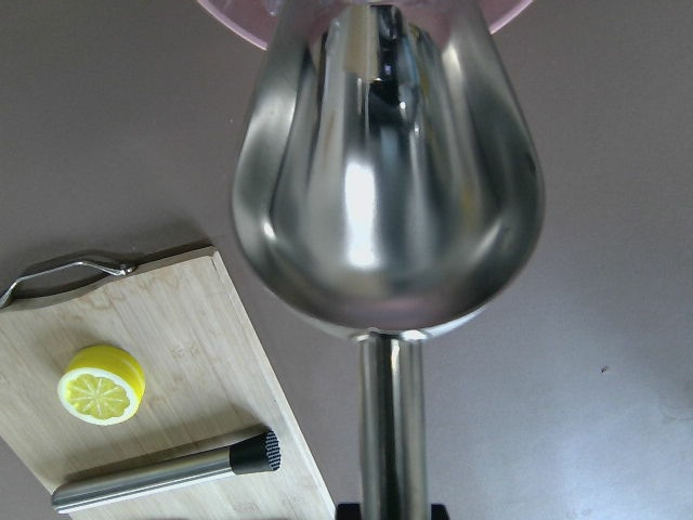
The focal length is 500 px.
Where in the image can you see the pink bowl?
[233,16]

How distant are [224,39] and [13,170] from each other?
0.169m

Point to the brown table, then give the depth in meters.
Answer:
(606, 326), 0.409 meters

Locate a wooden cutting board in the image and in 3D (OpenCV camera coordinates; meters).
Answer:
(196, 347), at (-0.116, 0.068, 0.384)

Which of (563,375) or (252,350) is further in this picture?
(563,375)

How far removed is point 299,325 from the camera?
1.306 ft

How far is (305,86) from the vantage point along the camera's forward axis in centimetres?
12.4

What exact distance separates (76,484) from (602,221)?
477 mm

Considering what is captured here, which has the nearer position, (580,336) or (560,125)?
(560,125)

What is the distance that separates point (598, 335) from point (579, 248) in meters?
0.086

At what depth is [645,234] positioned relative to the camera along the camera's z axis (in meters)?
0.372

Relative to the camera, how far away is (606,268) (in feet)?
1.261

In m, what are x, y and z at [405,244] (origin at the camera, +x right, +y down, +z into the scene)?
(0.014, -0.003, 0.119)

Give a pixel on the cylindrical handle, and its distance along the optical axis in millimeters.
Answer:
(389, 424), 111 millimeters

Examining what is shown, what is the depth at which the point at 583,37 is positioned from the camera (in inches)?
12.17

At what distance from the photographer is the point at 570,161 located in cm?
34.5

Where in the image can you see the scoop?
[389,174]

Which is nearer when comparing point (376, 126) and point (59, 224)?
point (376, 126)

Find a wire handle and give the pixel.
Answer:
(65, 265)

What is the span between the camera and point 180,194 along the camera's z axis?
34.6 cm

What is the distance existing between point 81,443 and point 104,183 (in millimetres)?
231

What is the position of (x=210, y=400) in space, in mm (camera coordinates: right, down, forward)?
(-112, 116, 408)

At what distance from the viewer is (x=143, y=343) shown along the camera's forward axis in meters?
0.380
